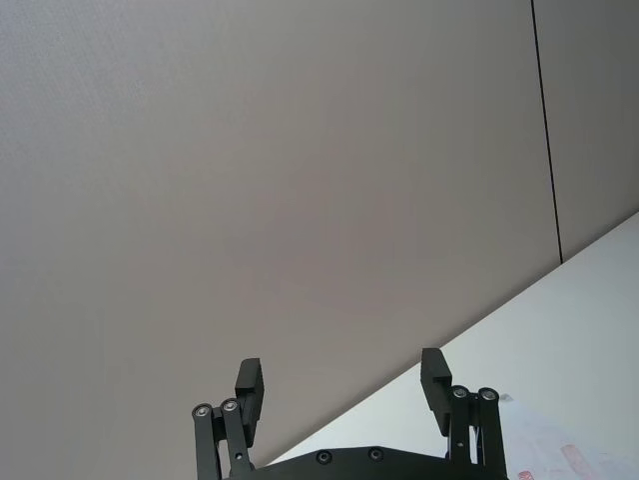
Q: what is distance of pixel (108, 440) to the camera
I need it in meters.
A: 0.282
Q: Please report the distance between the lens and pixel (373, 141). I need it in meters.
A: 0.329
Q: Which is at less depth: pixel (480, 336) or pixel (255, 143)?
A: pixel (255, 143)
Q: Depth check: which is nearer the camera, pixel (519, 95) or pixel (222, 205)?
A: pixel (222, 205)
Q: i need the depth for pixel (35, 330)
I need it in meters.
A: 0.244
